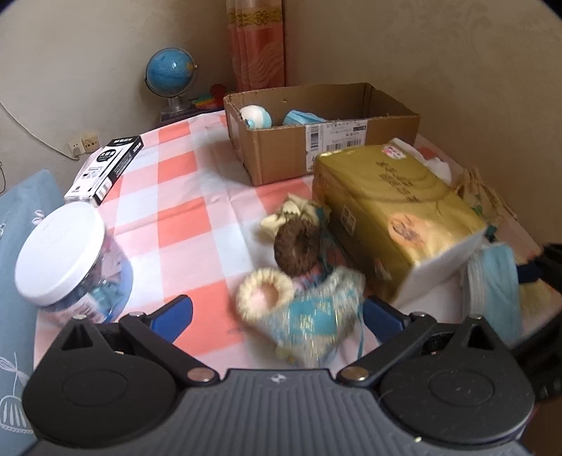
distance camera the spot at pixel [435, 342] 8.0 cm
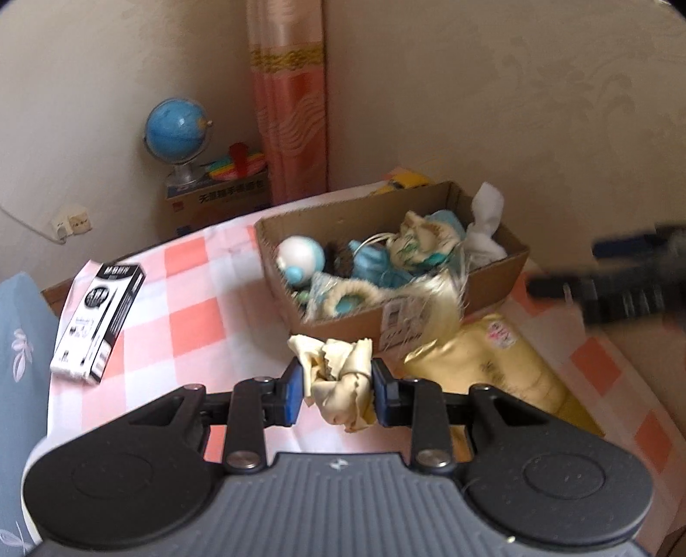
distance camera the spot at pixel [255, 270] 34.2 cm
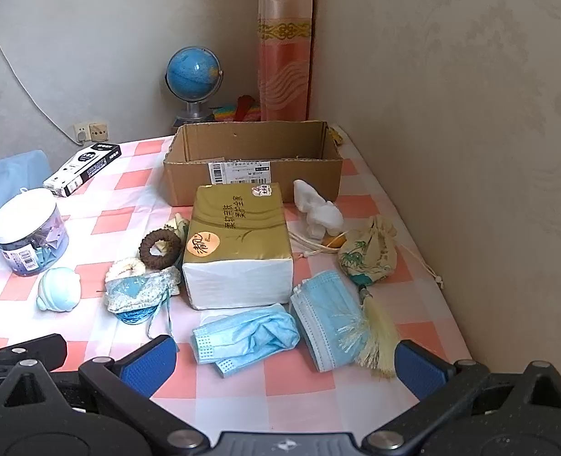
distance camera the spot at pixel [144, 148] 60.5 cm
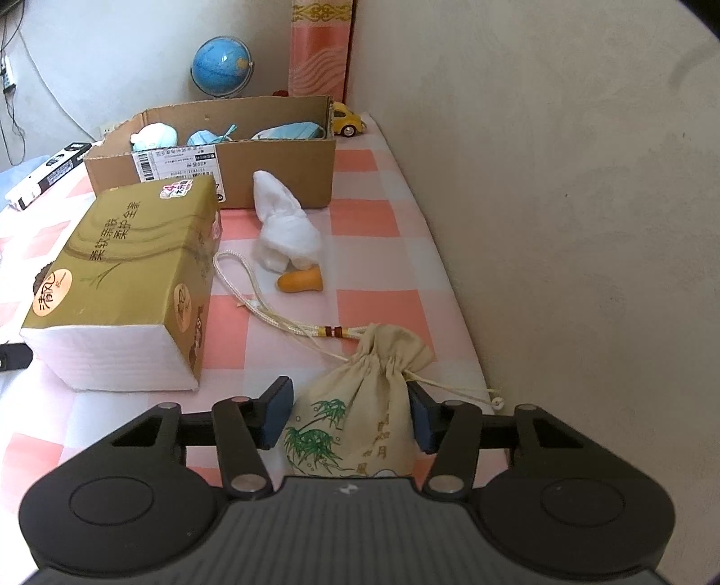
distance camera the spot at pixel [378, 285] 22.6 cm
